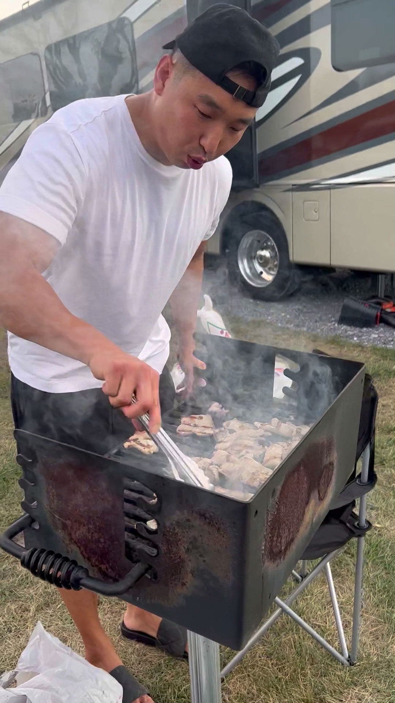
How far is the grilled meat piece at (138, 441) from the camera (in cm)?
161.0
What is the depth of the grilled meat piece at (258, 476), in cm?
148.9
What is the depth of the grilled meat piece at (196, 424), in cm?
180.3
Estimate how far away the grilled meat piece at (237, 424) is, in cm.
184.7
